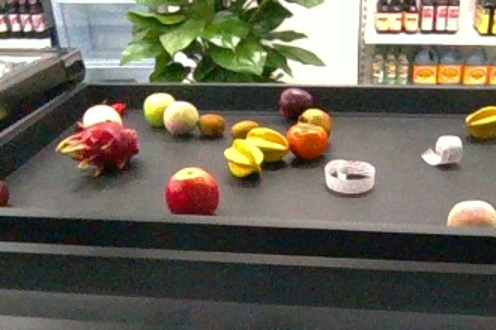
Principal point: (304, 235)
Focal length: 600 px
Q1. in camera coordinates (x right, y down, z forward), what is the position of the apple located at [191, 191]? use cm.
A1. -20.1, -7.8, 106.3

